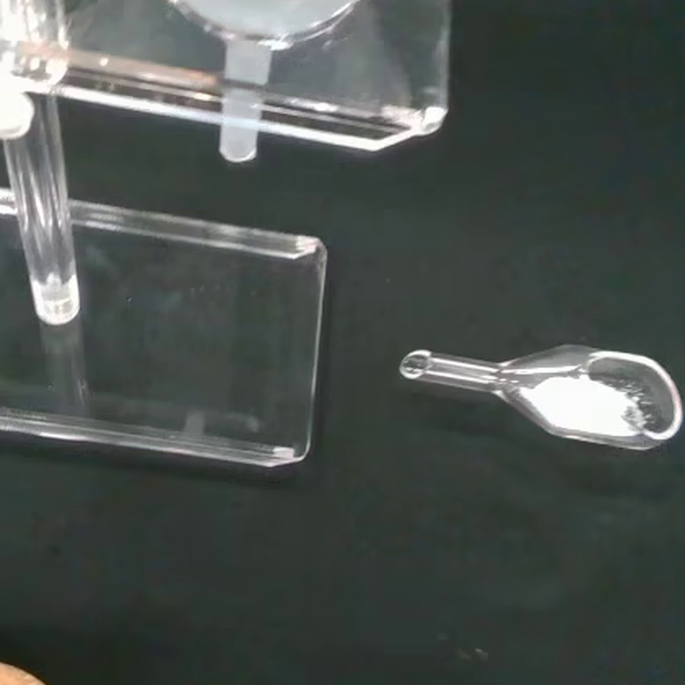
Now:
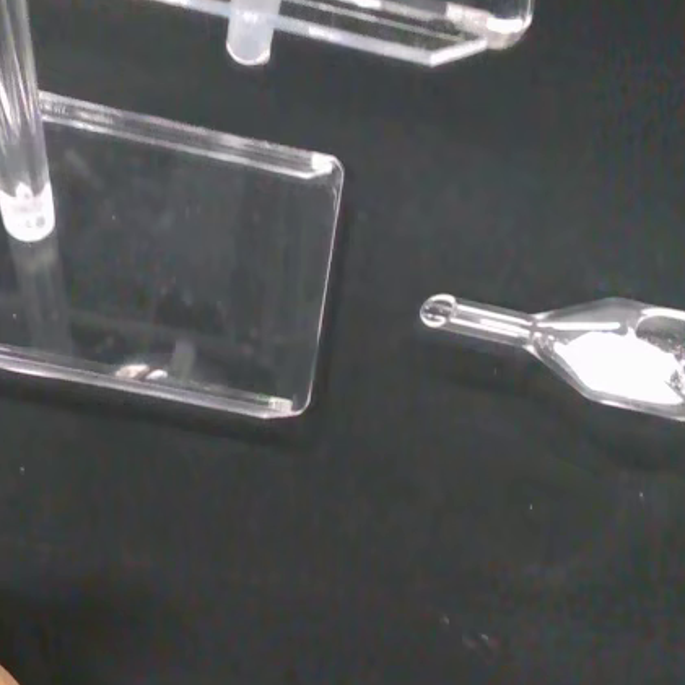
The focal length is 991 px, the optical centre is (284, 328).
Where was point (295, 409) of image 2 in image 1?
[297, 456]
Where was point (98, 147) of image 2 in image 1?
[114, 242]
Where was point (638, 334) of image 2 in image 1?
[592, 376]
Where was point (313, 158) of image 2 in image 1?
[298, 241]
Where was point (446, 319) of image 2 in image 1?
[423, 371]
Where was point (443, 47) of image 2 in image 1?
[383, 137]
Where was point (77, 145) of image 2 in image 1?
[96, 241]
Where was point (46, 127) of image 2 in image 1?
[72, 227]
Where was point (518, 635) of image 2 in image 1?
[506, 646]
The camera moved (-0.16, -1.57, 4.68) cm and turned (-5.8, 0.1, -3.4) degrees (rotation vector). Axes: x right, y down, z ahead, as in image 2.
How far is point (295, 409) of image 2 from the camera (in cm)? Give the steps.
In image 1: (297, 456)
Lens distortion: small
With the camera's turn undone = (297, 456) rotated by (5.8, -0.1, 3.4) degrees = (291, 356)
Disparity in y = 356 - 409 = -53 px
Pixels from centre = 356 - 328 = 28 px
Depth = (focal length * move down - pixels from centre * move ahead) / disparity = (991 * (-1.57) - 28 * 4.68) / (-53) = (-1555.87 - 131.04) / (-53) = -1686.91 / (-53) = 31.8 cm
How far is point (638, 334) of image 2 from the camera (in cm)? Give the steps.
In image 1: (592, 376)
Lens distortion: small
With the camera's turn undone = (592, 376) rotated by (5.8, -0.1, 3.4) degrees = (589, 294)
Disparity in x = 589 - 638 = -49 px
Pixels from centre = 589 - 284 = 305 px
Depth = (focal length * move right - pixels from centre * move ahead) / disparity = (991 * (-0.16) - 305 * 4.68) / (-49) = (-158.56 - 1427.4) / (-49) = -1585.96 / (-49) = 32.4 cm
